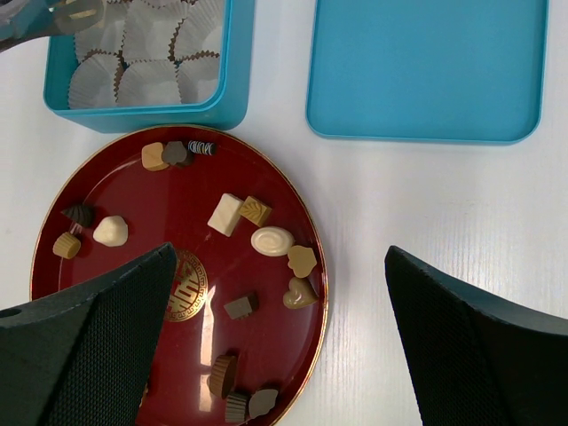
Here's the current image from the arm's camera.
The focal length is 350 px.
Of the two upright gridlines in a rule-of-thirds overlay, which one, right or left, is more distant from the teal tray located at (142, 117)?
Right
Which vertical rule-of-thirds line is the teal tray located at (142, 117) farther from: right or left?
Right
